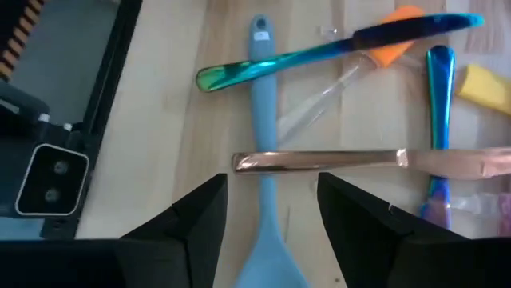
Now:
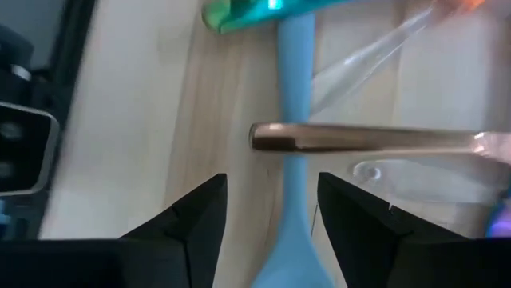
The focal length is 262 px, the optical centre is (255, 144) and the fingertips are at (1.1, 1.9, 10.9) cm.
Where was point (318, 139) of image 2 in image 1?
[285, 163]
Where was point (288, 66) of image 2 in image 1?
[258, 111]
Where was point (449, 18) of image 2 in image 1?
[372, 72]
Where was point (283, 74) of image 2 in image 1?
[254, 118]
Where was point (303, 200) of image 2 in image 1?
[274, 209]
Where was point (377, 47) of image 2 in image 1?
[323, 96]
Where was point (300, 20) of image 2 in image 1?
[266, 79]
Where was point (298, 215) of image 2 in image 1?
[271, 221]
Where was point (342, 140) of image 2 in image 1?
[302, 162]
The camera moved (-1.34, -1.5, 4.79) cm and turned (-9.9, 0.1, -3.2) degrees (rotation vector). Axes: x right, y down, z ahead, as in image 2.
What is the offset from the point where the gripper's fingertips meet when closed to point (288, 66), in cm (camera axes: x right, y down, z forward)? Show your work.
In image 1: (258, 111)
Lens distortion: small
With the camera's turn undone = (258, 111) rotated by (9.9, -0.1, 3.2) degrees = (261, 64)
Parallax in x = 261 - 288 = -27 px
Pixels from centre = 261 - 255 = 6 px
Depth = (focal length × move right - pixels from centre × move ahead) / parallax = (262 × (-1.34) - 6 × 4.79) / (-27) = (-351.08 - 28.74) / (-27) = -379.82 / (-27) = 14.1 cm
Right of the camera = (x - centre x) × depth / focal length = (288 - 255) × 14.1 / 262 = 1.8 cm
Down from the camera = (y - centre y) × depth / focal length = (66 - 144) × 14.1 / 262 = -4.2 cm
From the fingertips = (right, down, depth) - fingertips = (1.8, -4.2, 14.1) - (1.1, 1.9, 10.9) = (0.7, -6.1, 3.2) cm
Is that point where the fingertips would close? no
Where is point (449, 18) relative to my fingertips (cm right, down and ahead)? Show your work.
In image 1: (372, 72)
Lens distortion: small
With the camera's turn undone = (372, 72) rotated by (9.9, -0.1, 3.2) degrees = (384, 28)
Parallax in x = 384 - 449 = -65 px
Pixels from centre = 384 - 255 = 129 px
Depth = (focal length × move right - pixels from centre × move ahead) / parallax = (262 × (-1.34) - 129 × 4.79) / (-65) = (-351.08 - 617.91) / (-65) = -968.99 / (-65) = 14.9 cm
Right of the camera ≈ 11.2 cm
Down from the camera ≈ -7.3 cm
From the fingertips = (right, down, depth) - fingertips = (11.2, -7.3, 14.9) - (1.1, 1.9, 10.9) = (10.1, -9.2, 4.0) cm
Is that point where the fingertips would close? no
